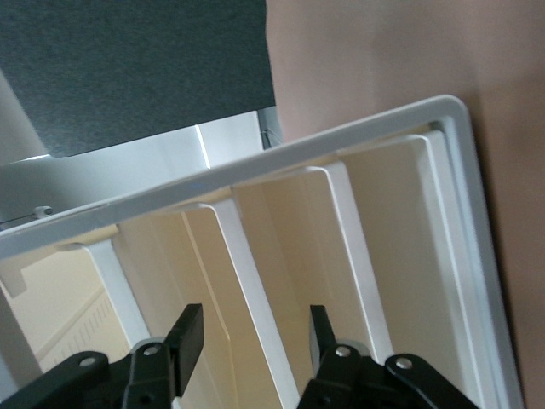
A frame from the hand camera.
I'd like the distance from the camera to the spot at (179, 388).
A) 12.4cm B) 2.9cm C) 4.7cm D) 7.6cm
A) 12.4cm
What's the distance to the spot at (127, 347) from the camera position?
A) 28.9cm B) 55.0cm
A) 28.9cm
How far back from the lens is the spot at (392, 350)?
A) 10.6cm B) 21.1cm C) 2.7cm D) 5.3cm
B) 21.1cm
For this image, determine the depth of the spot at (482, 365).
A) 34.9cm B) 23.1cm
B) 23.1cm
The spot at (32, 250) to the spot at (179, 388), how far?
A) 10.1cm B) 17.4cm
A) 10.1cm
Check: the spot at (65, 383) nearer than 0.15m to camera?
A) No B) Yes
B) Yes
